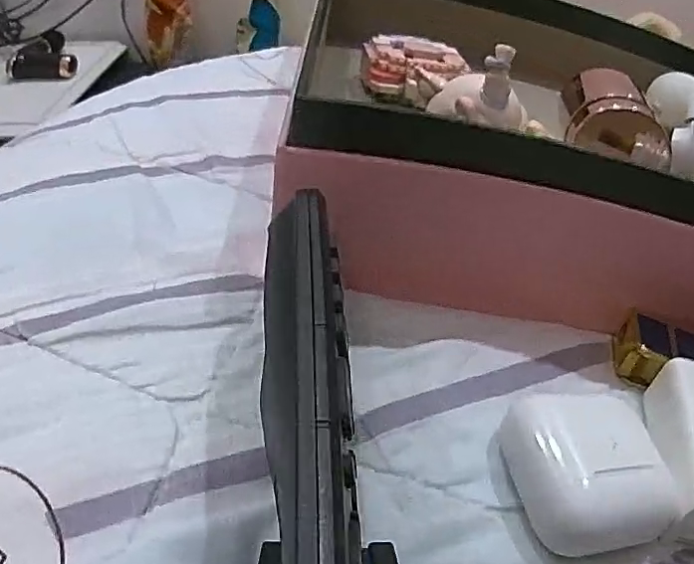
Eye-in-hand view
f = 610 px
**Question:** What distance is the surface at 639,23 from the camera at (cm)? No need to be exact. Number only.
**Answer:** 85

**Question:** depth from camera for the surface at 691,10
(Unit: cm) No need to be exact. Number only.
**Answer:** 99

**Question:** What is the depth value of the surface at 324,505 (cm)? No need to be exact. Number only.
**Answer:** 8

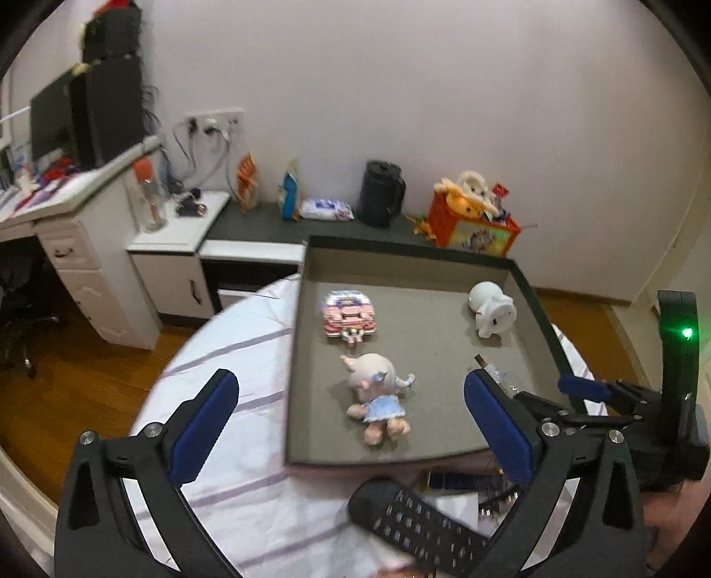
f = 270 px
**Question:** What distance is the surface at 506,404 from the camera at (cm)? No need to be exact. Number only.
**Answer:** 8

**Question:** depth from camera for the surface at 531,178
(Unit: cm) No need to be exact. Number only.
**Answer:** 97

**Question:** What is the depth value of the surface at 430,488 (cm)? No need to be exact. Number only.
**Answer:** 17

